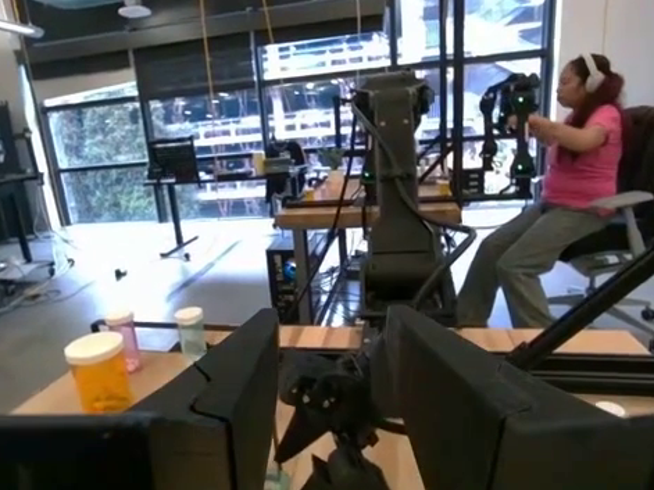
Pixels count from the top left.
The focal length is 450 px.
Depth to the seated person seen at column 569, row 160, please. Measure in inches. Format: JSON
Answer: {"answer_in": 79.3}
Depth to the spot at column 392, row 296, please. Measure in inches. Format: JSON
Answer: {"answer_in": 16.4}
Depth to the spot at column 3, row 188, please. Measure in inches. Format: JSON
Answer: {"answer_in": 136.8}
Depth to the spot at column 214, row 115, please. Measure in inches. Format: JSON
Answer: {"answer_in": 174.8}
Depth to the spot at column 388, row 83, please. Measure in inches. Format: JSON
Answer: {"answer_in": 21.2}
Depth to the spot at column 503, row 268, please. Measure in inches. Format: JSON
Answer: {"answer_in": 84.4}
